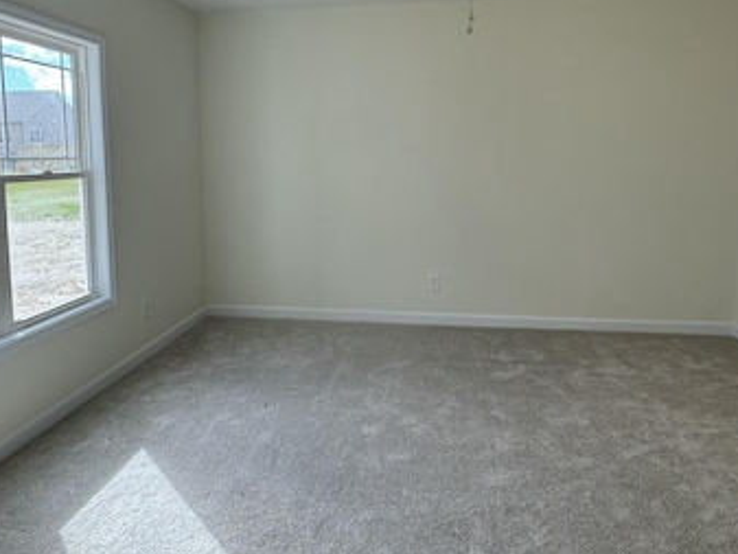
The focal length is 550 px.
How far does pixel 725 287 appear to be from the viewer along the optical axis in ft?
14.5

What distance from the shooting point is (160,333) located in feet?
13.8

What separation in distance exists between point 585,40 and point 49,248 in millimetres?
4027

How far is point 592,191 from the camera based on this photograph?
439 cm

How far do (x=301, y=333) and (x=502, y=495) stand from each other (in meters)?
2.39

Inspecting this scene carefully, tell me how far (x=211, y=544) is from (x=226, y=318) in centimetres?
296

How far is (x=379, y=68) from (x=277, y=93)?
90cm

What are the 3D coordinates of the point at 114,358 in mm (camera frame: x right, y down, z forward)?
(-1651, 495, 3597)

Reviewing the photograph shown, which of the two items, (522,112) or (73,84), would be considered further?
(522,112)

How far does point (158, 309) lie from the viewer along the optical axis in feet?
13.6

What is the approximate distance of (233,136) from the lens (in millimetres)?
4632

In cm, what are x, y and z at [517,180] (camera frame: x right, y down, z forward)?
(120, -81, 443)

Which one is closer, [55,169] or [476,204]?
[55,169]

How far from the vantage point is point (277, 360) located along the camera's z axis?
3958 millimetres

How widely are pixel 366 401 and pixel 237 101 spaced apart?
110 inches

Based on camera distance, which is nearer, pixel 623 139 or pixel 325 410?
pixel 325 410

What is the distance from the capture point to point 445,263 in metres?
4.64

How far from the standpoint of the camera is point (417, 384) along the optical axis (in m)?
3.58

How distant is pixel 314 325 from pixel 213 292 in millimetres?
1005

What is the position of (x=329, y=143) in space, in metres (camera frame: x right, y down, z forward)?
(-0.34, -1.16, 4.54)

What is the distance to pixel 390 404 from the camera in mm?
3301
